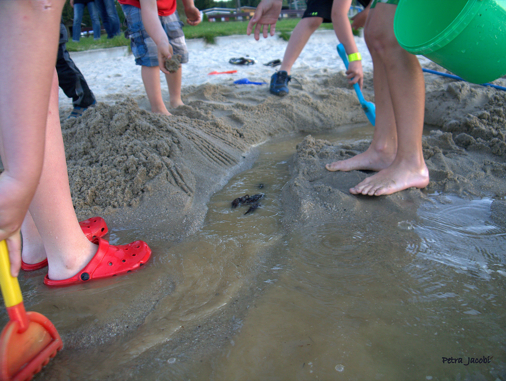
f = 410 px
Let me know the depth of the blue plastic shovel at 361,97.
Approximately 1.68 m
